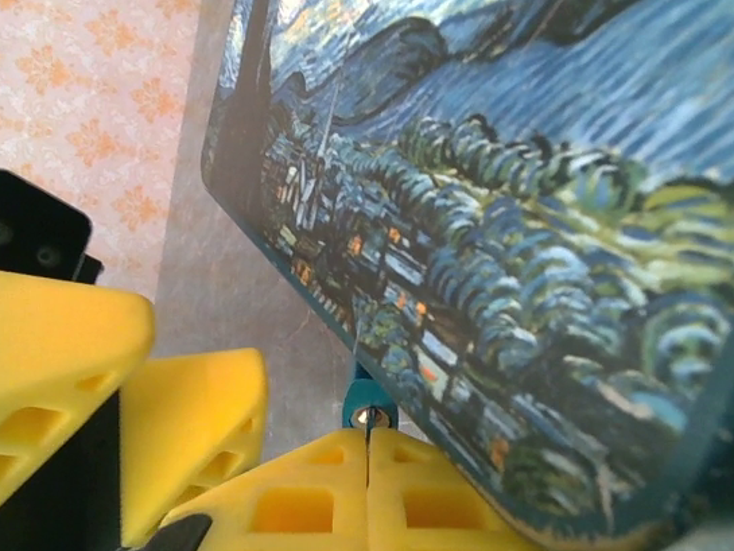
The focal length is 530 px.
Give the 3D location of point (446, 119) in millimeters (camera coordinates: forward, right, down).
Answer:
(64, 10, -19)

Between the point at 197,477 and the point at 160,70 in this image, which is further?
the point at 160,70

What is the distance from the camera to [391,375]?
0.073 meters

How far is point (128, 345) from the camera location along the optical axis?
10.8 cm

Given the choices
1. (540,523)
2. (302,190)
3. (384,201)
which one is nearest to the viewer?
(540,523)

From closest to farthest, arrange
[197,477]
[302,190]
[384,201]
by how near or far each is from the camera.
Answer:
[384,201] → [302,190] → [197,477]

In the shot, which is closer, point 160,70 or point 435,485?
point 435,485

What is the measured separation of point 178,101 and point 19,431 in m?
0.663

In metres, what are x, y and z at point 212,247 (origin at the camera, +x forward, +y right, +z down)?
(0.440, -0.129, -0.024)

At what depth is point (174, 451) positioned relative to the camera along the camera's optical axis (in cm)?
15.2

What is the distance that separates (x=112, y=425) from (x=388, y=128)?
143 mm

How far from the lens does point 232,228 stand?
396mm

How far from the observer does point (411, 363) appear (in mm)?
69

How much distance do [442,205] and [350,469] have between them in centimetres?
4.0

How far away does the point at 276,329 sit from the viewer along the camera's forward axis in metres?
0.296

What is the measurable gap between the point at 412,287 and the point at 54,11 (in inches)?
28.94

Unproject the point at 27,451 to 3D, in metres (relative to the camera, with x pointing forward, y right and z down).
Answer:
(0.108, -0.069, 0.036)

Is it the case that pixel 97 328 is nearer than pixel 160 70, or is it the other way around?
pixel 97 328

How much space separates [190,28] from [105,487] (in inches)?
26.83

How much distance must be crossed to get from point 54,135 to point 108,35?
14.3cm

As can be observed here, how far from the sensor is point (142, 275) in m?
0.676

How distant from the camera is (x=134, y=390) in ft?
0.554

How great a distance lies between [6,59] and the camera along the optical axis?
592 millimetres
